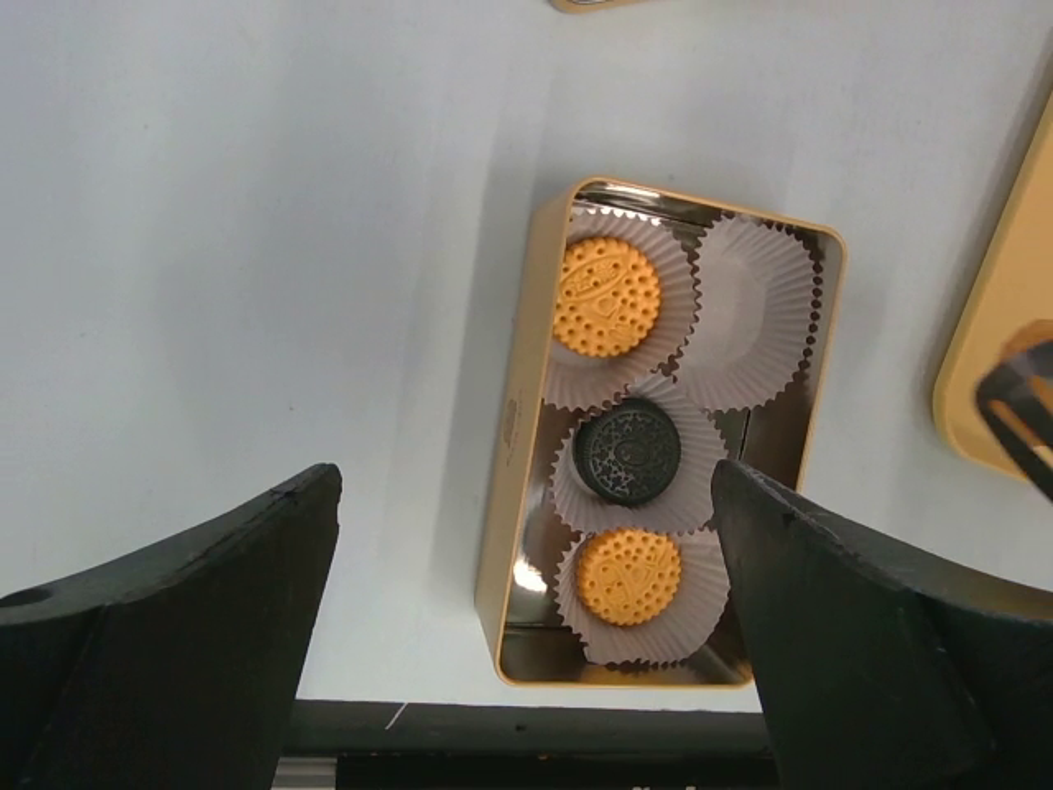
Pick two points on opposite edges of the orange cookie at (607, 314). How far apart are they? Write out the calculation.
Real span ≈ 4.7 cm
Endpoints: (601, 356), (618, 239)
Span in pixels = √((618 - 601)² + (356 - 239)²) = 118 px
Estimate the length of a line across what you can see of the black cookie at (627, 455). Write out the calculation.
Real span ≈ 4.5 cm
Endpoints: (583, 481), (674, 429)
Span in pixels = √((674 - 583)² + (481 - 429)²) = 105 px
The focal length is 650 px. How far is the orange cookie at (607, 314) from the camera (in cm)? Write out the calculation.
Distance = focal length × real span / span in pixels = 650 × 4.7 / 118 = 25.9 cm
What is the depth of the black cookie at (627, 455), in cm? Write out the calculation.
Distance = focal length × real span / span in pixels = 650 × 4.5 / 105 = 27.9 cm
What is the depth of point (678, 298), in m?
0.25
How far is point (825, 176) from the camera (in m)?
0.29
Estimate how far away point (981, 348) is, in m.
0.32
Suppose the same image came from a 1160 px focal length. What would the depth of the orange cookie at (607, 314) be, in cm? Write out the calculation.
Distance = focal length × real span / span in pixels = 1160 × 4.7 / 118 = 46.2 cm
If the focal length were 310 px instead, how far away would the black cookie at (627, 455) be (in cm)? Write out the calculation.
Distance = focal length × real span / span in pixels = 310 × 4.5 / 105 = 13.3 cm
